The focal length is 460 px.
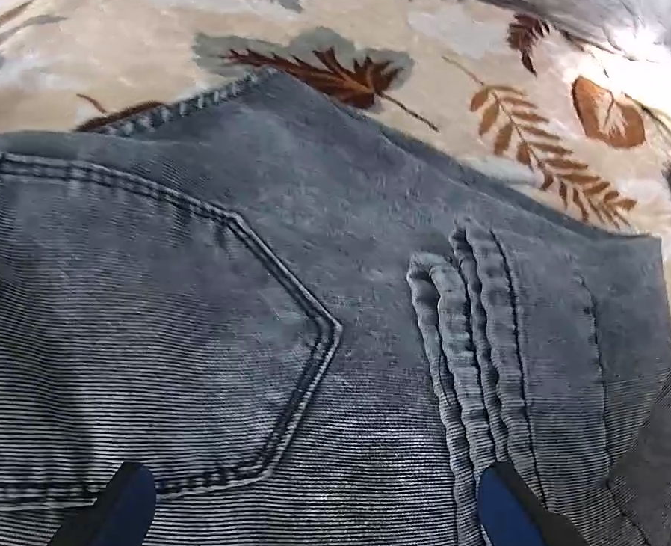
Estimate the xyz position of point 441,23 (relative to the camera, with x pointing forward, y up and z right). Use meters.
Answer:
(0.373, 0.233, 0.098)

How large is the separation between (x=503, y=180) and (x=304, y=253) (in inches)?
5.92

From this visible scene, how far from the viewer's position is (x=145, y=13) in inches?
10.40

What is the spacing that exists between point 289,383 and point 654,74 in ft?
2.018

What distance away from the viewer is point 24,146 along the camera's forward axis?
135mm

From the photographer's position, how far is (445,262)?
20.2 cm

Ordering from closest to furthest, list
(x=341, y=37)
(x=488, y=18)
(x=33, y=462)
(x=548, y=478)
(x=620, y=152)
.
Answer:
1. (x=33, y=462)
2. (x=548, y=478)
3. (x=341, y=37)
4. (x=620, y=152)
5. (x=488, y=18)

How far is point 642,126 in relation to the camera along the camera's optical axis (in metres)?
0.433

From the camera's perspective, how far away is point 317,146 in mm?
207

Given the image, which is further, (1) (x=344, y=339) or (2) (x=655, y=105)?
(2) (x=655, y=105)

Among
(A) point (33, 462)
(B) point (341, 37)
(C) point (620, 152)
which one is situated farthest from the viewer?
(C) point (620, 152)

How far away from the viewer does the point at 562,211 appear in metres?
0.272

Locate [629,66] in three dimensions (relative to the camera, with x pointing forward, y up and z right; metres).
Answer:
(0.473, 0.289, 0.386)

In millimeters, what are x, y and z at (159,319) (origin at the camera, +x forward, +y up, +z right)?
(135, -14, -55)

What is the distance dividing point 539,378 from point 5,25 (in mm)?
390

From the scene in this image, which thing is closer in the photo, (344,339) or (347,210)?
(344,339)

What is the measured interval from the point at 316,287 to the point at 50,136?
119 mm

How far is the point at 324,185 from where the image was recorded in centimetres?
19.9

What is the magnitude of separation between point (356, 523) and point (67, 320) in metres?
0.108

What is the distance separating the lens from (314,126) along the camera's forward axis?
0.208 metres

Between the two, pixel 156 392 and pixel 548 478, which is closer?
pixel 156 392

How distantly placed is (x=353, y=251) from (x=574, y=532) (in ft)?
0.449

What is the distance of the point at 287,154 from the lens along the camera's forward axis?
0.200 metres
